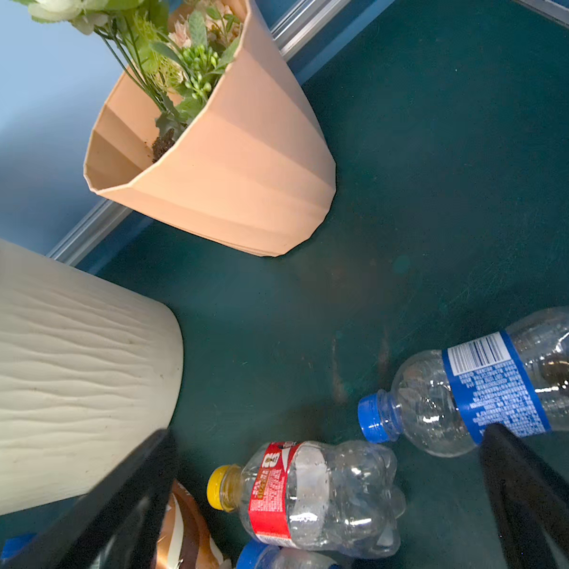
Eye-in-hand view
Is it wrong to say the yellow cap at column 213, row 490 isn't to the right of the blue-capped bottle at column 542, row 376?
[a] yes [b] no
[b] no
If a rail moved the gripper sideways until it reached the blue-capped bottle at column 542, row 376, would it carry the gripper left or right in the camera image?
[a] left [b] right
[b] right
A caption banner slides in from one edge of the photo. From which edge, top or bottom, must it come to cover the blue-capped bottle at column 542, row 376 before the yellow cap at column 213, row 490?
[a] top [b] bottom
[a] top
